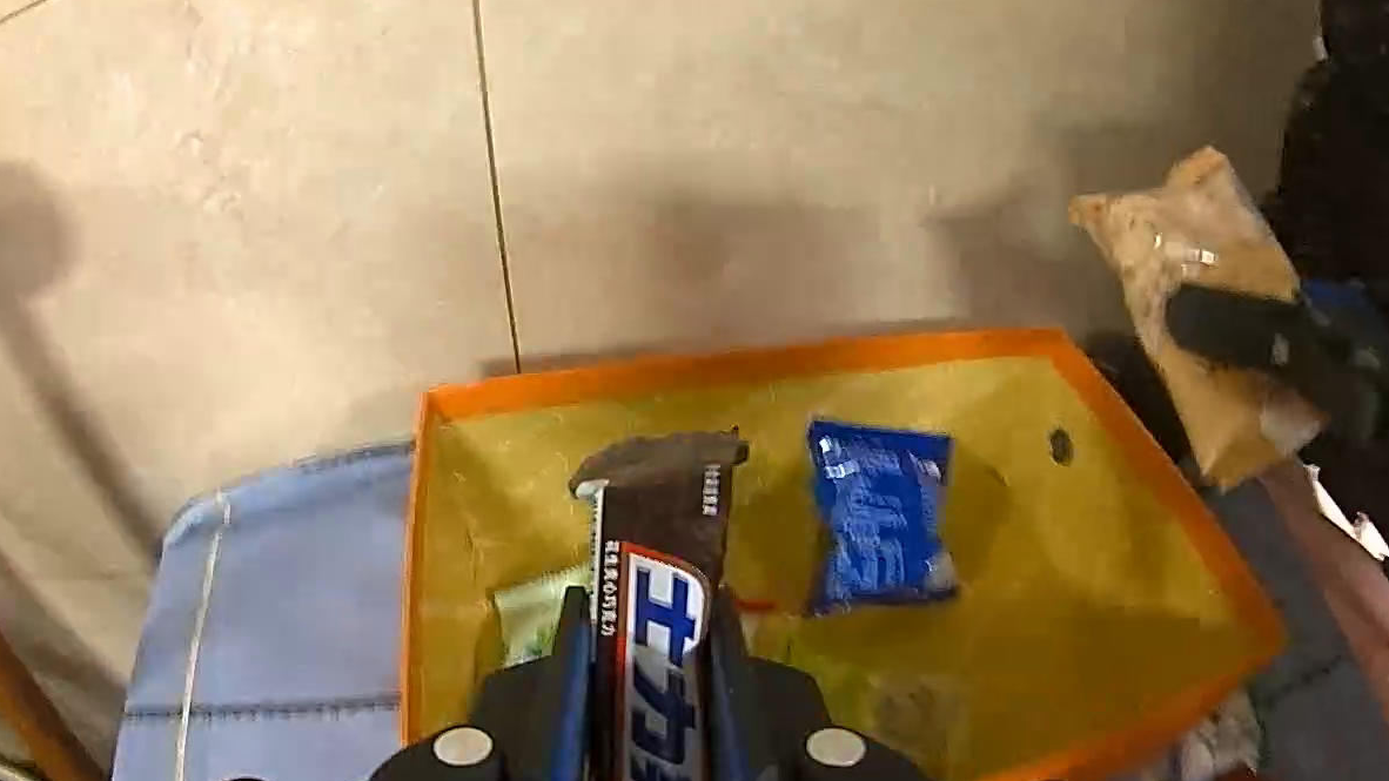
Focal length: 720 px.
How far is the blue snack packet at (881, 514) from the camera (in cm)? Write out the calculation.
True span ≈ 9.6 cm
Edge pixels: (881, 427), (883, 606)
Apparent span = √((883 - 881)² + (606 - 427)²) = 179 px
Depth = focal length · true span / apparent span = 720 · 9.6 / 179 = 38.6 cm
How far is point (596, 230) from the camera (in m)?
0.36
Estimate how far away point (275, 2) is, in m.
0.26
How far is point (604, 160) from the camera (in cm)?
34.0
